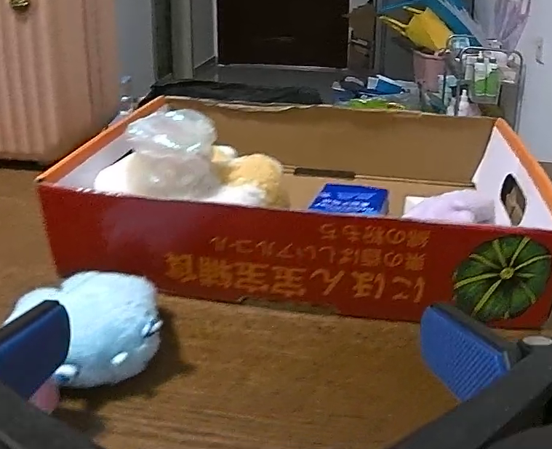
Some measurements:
### Check whether the point at (539, 54) lies at a greater depth than the red cardboard box at (305, 258).
Yes.

### Is the point at (308, 306) less than 0.76 metres out from the lens?
Yes.

### depth from camera for the point at (285, 306)
Give it in m.
Somewhere near 0.33 metres.

### The point at (545, 1) — depth? Give it in m.
Roughly 1.55 metres.

### quick check: the point at (380, 370) or the point at (501, 73) closer to cam?
That would be the point at (380, 370).

### How much distance separates the camera from the point at (454, 52)? Give it in m.
About 2.04 metres.

### I want to know how far the red cardboard box at (305, 258) is from the point at (545, 1). Give it in m.
roughly 1.70 metres

